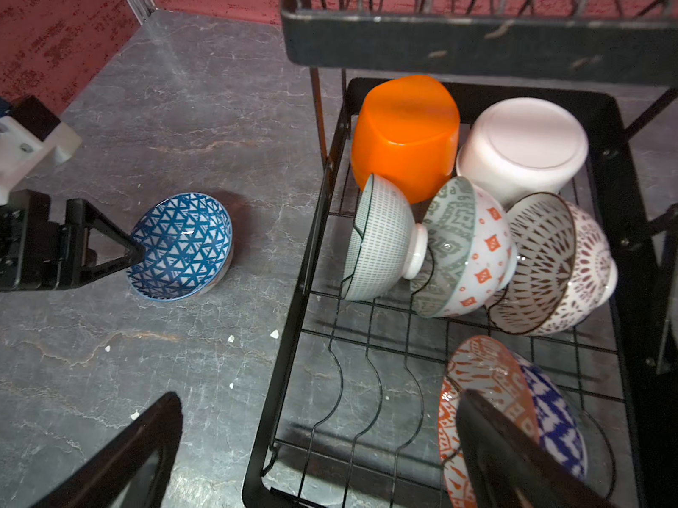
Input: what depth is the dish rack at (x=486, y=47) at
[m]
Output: roughly 0.100 m
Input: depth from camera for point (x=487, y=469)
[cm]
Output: roughly 8.4 cm
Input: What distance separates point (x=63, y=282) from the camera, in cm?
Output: roughly 19.7 cm
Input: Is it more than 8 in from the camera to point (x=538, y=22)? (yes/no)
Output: no
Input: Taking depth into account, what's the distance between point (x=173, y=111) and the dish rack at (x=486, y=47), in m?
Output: roughly 0.491 m
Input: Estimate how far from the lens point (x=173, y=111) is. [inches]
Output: roughly 17.3 in
